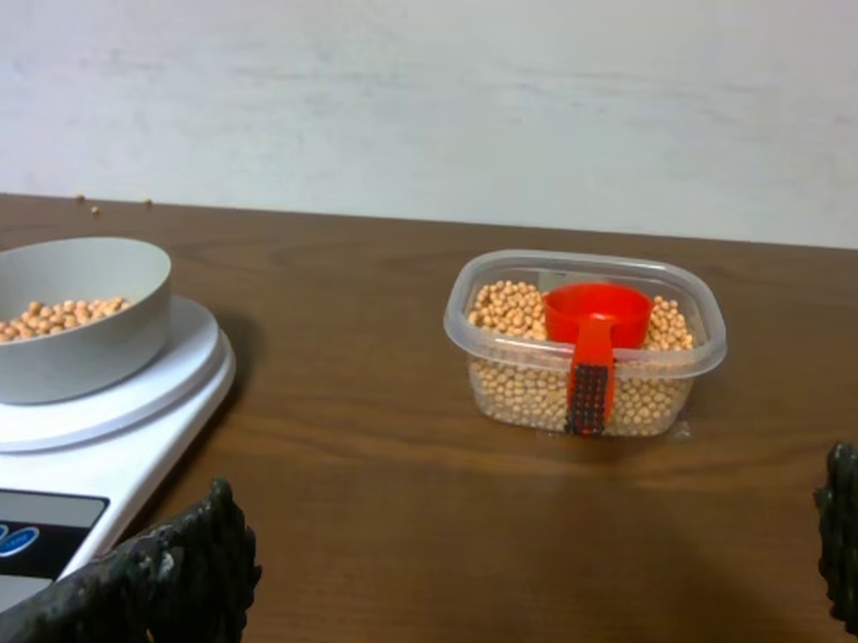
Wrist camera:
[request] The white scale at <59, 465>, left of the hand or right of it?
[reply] Left.
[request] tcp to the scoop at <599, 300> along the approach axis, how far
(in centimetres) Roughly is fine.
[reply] Around 26 centimetres forward.
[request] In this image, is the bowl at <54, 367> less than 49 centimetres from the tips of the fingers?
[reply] Yes.
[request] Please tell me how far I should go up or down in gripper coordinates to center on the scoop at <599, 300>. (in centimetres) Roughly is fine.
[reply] The gripper's vertical error to the scoop at <599, 300>, expressed in its own frame, is 7 centimetres down.
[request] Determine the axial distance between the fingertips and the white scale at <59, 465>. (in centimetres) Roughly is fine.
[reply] I'd say 15 centimetres.
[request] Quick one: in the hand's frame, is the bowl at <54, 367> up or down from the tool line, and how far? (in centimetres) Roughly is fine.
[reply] The TCP, moving up or down in the gripper's frame to center on the bowl at <54, 367>, needs to go 7 centimetres down.
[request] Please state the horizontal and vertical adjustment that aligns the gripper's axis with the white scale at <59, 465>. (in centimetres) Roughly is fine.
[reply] The gripper should go 23 centimetres left and 11 centimetres down.
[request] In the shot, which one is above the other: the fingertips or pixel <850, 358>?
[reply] In the shot, pixel <850, 358> is above the fingertips.
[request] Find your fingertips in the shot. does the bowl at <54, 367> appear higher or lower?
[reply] In the shot, the bowl at <54, 367> appears higher than the fingertips.
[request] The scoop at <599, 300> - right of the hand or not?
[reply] Yes.
